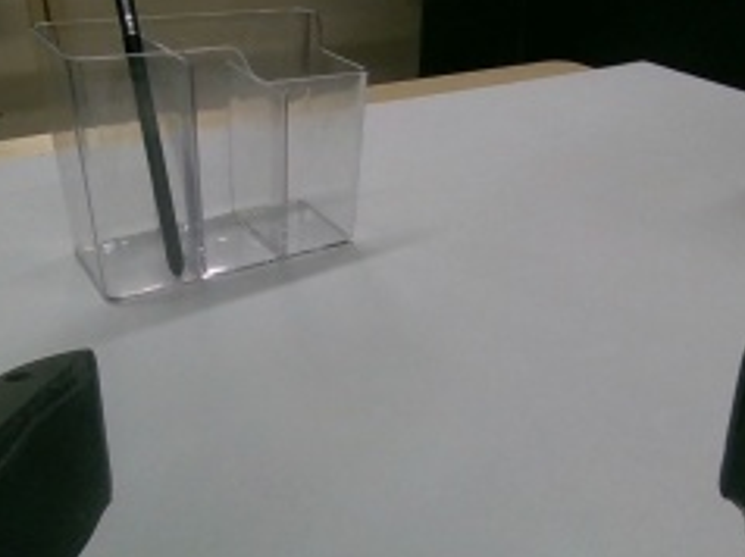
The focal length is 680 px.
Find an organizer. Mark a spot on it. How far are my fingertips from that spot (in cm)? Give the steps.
Where the fingertips would meet: at (406, 376), depth ≈ 11.4 cm
Organizer: at (258, 98), depth ≈ 27.3 cm
Ahead = object depth - fingertip depth = 27.3 - 11.4 = 15.9 cm
Right of the fingertips ≈ -4.6 cm
Down from the fingertips ≈ -10.1 cm
Straight-line distance = √(ahead² + right² + down²) = √(15.9² + (-4.6)² + (-10.1)²) = 19.4 cm
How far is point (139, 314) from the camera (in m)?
0.285
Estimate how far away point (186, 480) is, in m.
0.214
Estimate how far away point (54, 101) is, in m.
0.262
